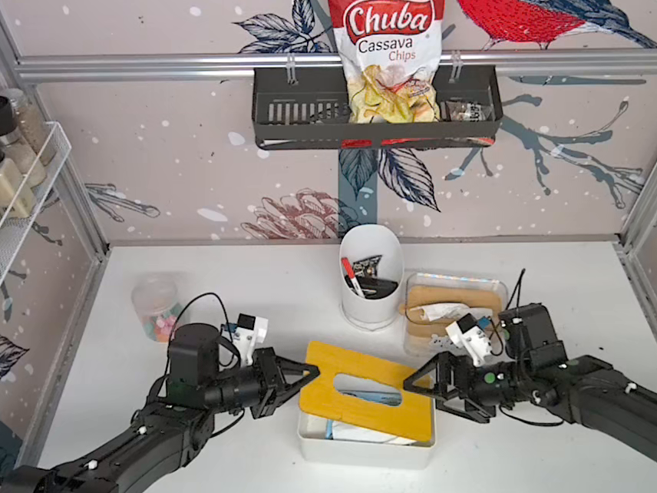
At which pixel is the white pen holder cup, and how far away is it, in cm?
(371, 256), 105.1 cm
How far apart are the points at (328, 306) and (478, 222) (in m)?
0.40
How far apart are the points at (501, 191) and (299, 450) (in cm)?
70.3
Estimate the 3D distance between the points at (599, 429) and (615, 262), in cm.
69.9
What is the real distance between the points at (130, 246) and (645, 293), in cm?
113.8
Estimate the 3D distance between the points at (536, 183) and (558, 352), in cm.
59.0
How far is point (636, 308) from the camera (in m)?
1.13
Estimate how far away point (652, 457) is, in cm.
54.8
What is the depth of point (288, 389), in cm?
78.4
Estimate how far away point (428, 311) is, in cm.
95.9
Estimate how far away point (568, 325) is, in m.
1.09
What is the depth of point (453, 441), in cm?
93.7
